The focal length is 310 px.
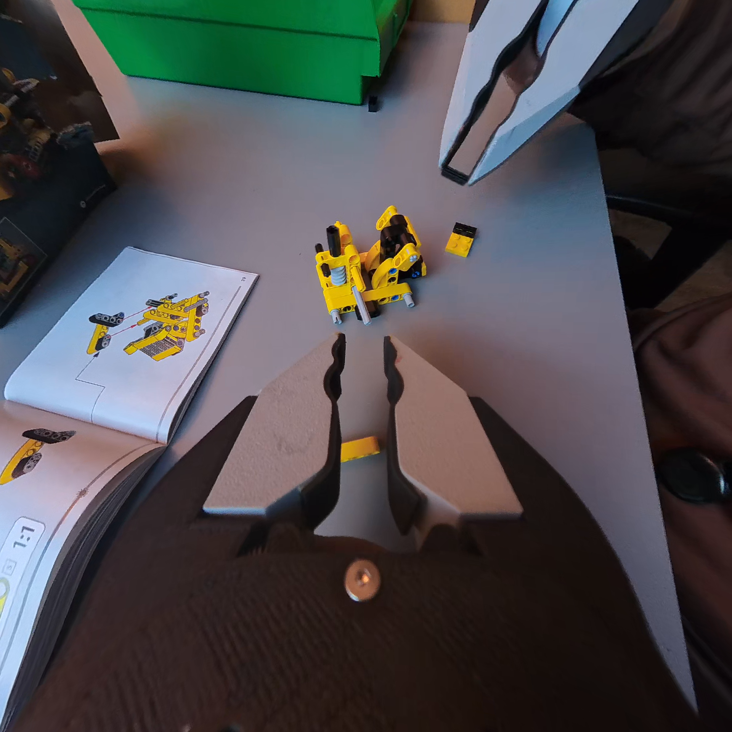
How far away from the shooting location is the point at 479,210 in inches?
9.45

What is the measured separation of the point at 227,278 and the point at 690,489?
0.31 meters

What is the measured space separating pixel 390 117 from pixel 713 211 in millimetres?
330

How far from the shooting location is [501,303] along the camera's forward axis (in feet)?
0.66

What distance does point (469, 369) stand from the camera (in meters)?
0.18

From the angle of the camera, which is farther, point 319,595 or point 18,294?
point 18,294

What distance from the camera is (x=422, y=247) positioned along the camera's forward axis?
22.3 centimetres

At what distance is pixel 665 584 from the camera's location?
0.447ft

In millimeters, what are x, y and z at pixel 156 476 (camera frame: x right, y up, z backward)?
(-107, -56, -156)

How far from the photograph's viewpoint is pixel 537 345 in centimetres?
18.9

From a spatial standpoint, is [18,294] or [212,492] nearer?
[212,492]

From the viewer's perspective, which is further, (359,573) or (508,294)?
(508,294)

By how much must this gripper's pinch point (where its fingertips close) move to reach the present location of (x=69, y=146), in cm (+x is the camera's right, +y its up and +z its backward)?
(-19.6, 13.0, -5.2)

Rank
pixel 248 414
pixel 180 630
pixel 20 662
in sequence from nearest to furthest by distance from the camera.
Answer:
pixel 180 630 → pixel 248 414 → pixel 20 662

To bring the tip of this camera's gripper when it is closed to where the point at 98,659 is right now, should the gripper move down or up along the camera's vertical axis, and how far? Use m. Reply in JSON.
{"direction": "down", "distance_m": 0.058}

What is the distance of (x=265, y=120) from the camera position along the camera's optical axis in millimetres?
292

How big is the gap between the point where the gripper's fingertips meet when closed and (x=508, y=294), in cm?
11.4

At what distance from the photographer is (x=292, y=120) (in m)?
0.29

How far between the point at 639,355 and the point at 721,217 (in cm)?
19.5

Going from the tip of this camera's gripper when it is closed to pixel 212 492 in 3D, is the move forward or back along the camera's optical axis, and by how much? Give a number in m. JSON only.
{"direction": "back", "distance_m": 0.085}

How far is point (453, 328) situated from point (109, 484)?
0.19 meters

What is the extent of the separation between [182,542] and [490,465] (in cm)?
6.7

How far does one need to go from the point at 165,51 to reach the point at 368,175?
0.25 metres

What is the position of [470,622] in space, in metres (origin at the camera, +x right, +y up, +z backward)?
(0.015, -0.038, -0.045)

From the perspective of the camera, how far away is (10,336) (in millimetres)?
191

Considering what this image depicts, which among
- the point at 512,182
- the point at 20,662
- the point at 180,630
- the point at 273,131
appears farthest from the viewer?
the point at 273,131

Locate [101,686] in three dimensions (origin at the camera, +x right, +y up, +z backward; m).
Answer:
(-0.034, -0.041, -0.040)
